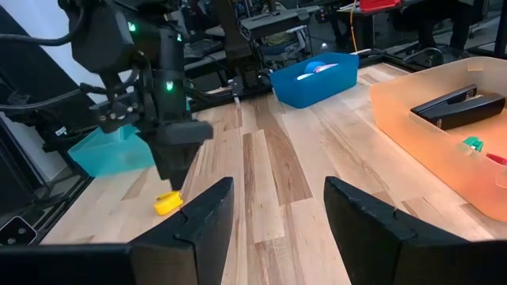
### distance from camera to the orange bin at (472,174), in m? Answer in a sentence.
The distance between the lens and the orange bin at (472,174) is 0.238 metres.

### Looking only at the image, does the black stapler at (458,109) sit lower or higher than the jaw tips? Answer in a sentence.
In the image, the black stapler at (458,109) appears higher than the jaw tips.

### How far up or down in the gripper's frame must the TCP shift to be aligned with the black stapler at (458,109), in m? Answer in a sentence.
The up/down move of the end effector in its own frame that lines it up with the black stapler at (458,109) is 0.026 metres down.

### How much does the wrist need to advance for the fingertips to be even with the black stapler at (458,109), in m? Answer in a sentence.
Along the gripper's pointing direction, the black stapler at (458,109) lies ahead of the fingertips by 0.258 metres.

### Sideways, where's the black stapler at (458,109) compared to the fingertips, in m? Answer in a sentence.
Measured left/right from the fingertips, the black stapler at (458,109) sits 0.272 metres right.

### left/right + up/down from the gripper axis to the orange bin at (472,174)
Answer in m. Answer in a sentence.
The alignment correction needed for the orange bin at (472,174) in the end effector's frame is 0.190 metres right and 0.055 metres down.

